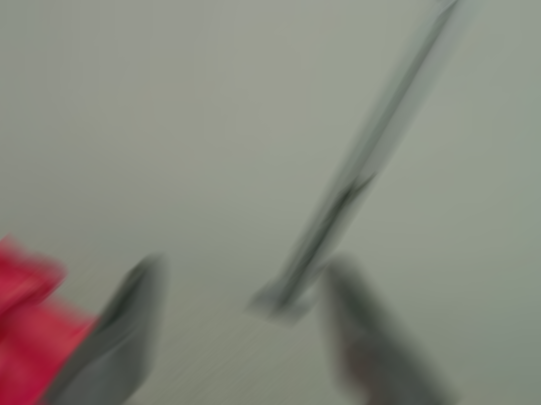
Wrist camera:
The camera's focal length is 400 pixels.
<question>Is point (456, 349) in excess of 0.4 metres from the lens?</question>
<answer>yes</answer>
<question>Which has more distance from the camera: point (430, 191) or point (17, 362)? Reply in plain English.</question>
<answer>For point (17, 362) versus point (430, 191), the deeper object is point (430, 191).</answer>
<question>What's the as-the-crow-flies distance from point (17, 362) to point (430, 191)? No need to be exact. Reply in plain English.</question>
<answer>The distance from point (17, 362) to point (430, 191) is 0.71 metres.</answer>
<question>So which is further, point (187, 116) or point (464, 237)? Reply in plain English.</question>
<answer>Between point (187, 116) and point (464, 237), the more distant from the lens is point (464, 237).</answer>
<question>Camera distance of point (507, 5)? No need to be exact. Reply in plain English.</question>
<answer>From the lens, point (507, 5) is about 0.67 metres away.</answer>
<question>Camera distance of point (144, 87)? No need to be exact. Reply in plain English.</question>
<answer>The distance from the camera to point (144, 87) comes out to 0.65 metres.</answer>
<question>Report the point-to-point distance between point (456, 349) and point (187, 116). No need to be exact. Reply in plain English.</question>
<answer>The estimated distance from point (187, 116) to point (456, 349) is 0.76 metres.</answer>
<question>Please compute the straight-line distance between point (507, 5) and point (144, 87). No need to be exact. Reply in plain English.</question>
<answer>The estimated distance from point (144, 87) to point (507, 5) is 0.59 metres.</answer>
